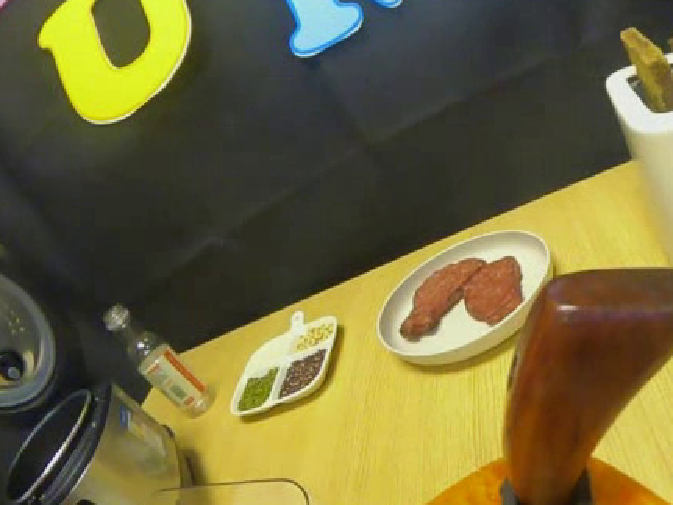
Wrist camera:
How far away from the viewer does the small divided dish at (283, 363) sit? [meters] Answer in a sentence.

Along the camera's viewing axis, the small divided dish at (283, 363) is 0.638 m out.

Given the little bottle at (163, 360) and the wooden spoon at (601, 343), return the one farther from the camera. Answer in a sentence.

Of the little bottle at (163, 360) and the wooden spoon at (601, 343), the camera is farther from the little bottle.

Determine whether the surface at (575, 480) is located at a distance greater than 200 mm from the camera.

no

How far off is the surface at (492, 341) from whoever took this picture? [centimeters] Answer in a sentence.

The estimated depth of the surface at (492, 341) from the camera is 41.8 cm.

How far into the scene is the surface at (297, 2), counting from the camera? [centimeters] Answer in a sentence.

The distance between the lens and the surface at (297, 2) is 69.2 cm.

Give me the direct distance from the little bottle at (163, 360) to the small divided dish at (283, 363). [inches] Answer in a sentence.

The little bottle at (163, 360) and the small divided dish at (283, 363) sit about 7.5 in from each other.

